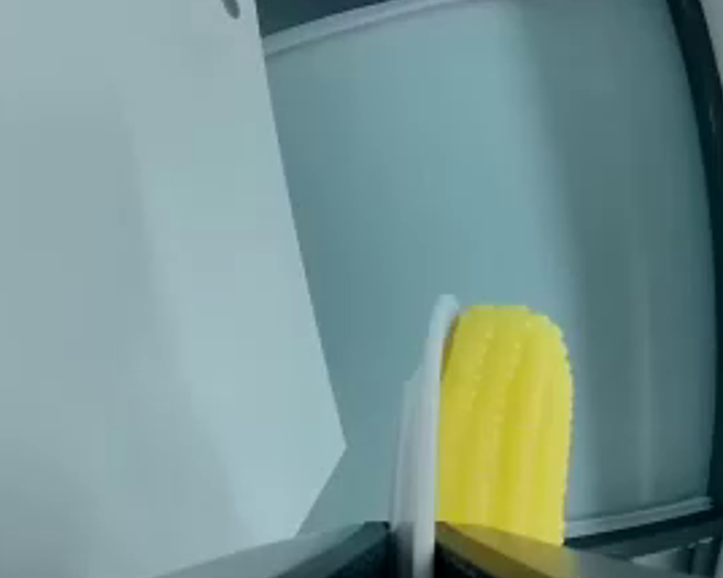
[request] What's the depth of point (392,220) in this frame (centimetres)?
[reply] Point (392,220) sits about 105.1 centimetres away.
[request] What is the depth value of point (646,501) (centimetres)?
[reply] I'd say 99.3 centimetres.
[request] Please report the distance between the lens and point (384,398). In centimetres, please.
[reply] 110.5 centimetres, roughly.
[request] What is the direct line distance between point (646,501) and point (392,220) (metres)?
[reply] It's about 1.170 metres.
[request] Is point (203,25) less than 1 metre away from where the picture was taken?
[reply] Yes.
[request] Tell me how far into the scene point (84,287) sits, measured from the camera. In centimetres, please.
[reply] I'd say 30.2 centimetres.
